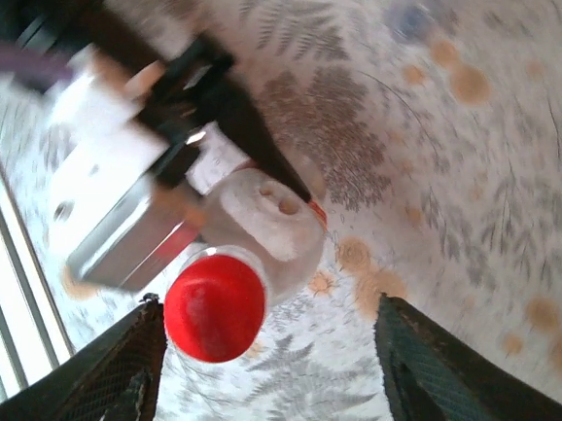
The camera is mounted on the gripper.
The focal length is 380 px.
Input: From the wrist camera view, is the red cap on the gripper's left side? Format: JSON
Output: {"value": true}
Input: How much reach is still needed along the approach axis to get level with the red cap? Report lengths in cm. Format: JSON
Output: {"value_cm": 1.0}
